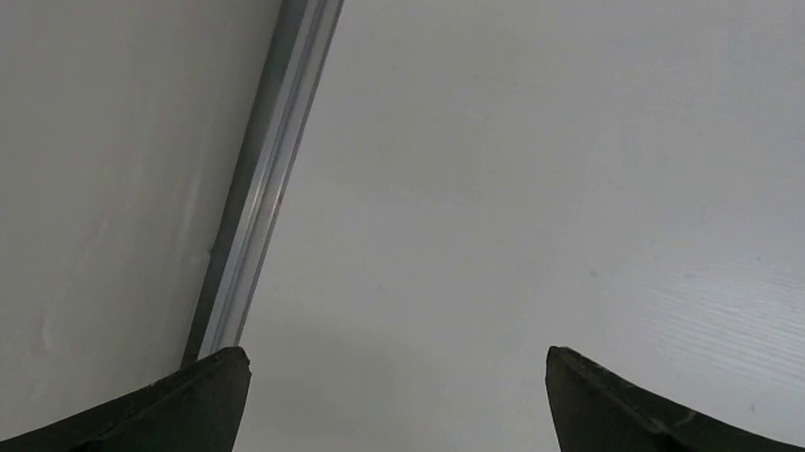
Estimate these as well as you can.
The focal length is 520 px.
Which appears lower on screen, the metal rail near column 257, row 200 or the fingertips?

In the image, the fingertips appear lower than the metal rail near column 257, row 200.

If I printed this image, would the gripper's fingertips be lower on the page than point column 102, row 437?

No.

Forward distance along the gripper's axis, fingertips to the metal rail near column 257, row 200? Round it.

26 centimetres from the fingertips.

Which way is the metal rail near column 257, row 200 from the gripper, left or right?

Confirmed: left.

